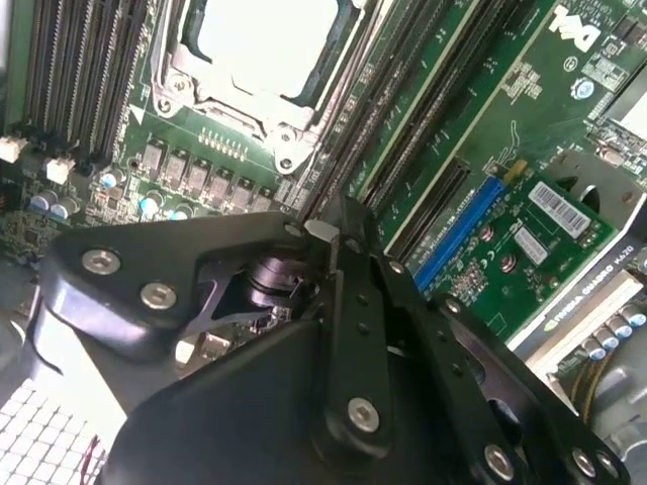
In this image, the depth of the spot at pixel [201, 387] is roughly 7 centimetres.
The real-world distance between the spot at pixel [201, 387] and the spot at pixel [343, 219] is approximately 9 centimetres.
When the spot at pixel [117, 411] and the spot at pixel [343, 219] are compared by distance to the camera, the closer is the spot at pixel [117, 411].
From the spot at pixel [381, 344] to the spot at pixel [526, 381] it is 4 centimetres.
Taking depth into account, the spot at pixel [117, 411] and the spot at pixel [241, 210] are 13 centimetres apart.
